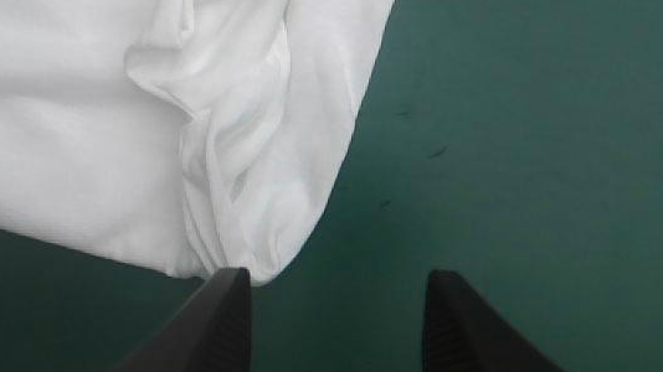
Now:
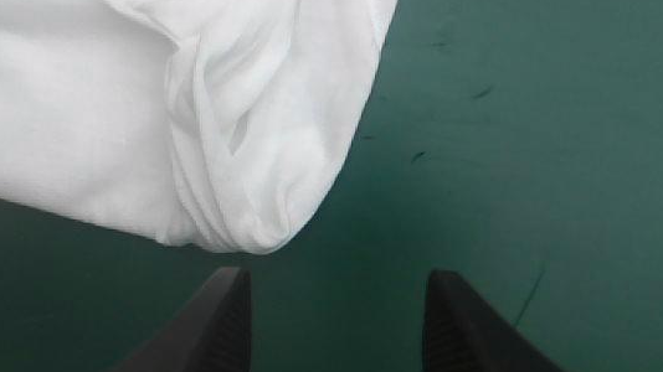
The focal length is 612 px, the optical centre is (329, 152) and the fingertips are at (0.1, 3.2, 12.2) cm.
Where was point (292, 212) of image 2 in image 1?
[281, 251]
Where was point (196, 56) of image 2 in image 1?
[208, 127]
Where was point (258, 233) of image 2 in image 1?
[253, 269]
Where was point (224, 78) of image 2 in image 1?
[229, 143]
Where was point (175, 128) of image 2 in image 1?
[187, 183]
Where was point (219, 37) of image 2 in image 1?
[227, 112]
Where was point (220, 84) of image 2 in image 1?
[226, 148]
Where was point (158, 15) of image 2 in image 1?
[176, 92]
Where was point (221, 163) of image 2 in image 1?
[225, 212]
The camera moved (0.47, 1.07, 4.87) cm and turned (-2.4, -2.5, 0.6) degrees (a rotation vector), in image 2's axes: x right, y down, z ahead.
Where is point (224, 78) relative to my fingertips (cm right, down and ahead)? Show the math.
Same point in image 1: (229, 143)
Lens distortion: small
Without the rotation = (229, 143) rotated by (2.4, 2.5, -0.6) degrees = (256, 118)
Shift in y = 118 - 78 = 40 px
Pixels from centre = 118 - 152 = -34 px
Depth = (focal length · move down - pixels from centre · move ahead) / shift = (612 · 1.07 - (-34) · 4.87) / 40 = (654.84 - (-165.58)) / 40 = 820.42 / 40 = 20.5 cm
Right of the camera = (x - centre x) · depth / focal length = (224 - 329) · 20.5 / 612 = -3.5 cm
Down from the camera = (y - centre y) · depth / focal length = (78 - 152) · 20.5 / 612 = -2.5 cm
From the fingertips = (right, down, depth) - fingertips = (-3.5, -2.5, 20.5) - (0.1, 3.2, 12.2) = (-3.6, -5.7, 8.3) cm
If I closed now, would that point be between the fingertips? no
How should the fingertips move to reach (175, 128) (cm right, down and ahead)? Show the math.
Same point in image 1: (187, 183)
Lens distortion: small
Without the rotation = (187, 183) rotated by (2.4, 2.5, -0.6) degrees = (215, 159)
Shift in x = 215 - 175 = 40 px
Pixels from centre = 215 - 329 = -114 px
Depth = (focal length · move right - pixels from centre · move ahead) / shift = (612 · 0.47 - (-114) · 4.87) / 40 = (287.64 - (-555.18)) / 40 = 842.82 / 40 = 21.1 cm
Right of the camera = (x - centre x) · depth / focal length = (175 - 329) · 21.1 / 612 = -5.3 cm
Down from the camera = (y - centre y) · depth / focal length = (128 - 152) · 21.1 / 612 = -0.8 cm
From the fingertips = (right, down, depth) - fingertips = (-5.3, -0.8, 21.1) - (0.1, 3.2, 12.2) = (-5.4, -4.0, 8.9) cm
If I closed now, would that point be between the fingertips? no
